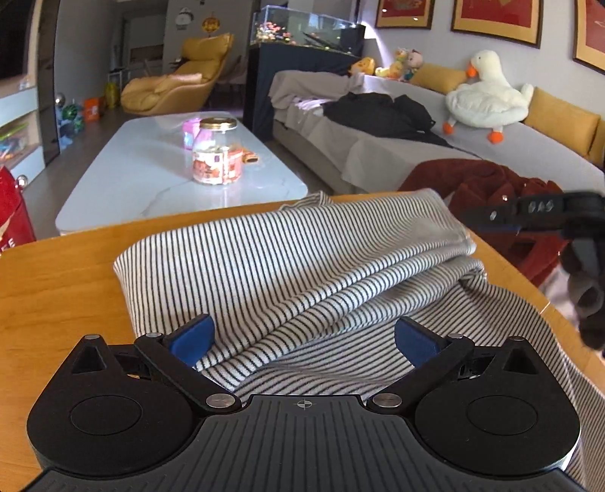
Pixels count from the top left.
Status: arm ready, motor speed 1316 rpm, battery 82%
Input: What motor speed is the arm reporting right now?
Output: 1316 rpm
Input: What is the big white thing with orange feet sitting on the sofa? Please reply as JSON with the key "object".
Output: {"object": "stuffed toy bird"}
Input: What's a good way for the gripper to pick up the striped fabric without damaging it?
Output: Gently pinch a raised fold
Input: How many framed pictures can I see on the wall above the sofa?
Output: There are three framed pictures above the sofa.
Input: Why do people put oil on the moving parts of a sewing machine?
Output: Oil reduces friction, so the parts move smoothly and wear out more slowly.
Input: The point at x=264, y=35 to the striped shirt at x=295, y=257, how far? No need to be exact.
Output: About 243 centimetres.
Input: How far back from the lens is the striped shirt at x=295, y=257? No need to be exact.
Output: About 18 centimetres.
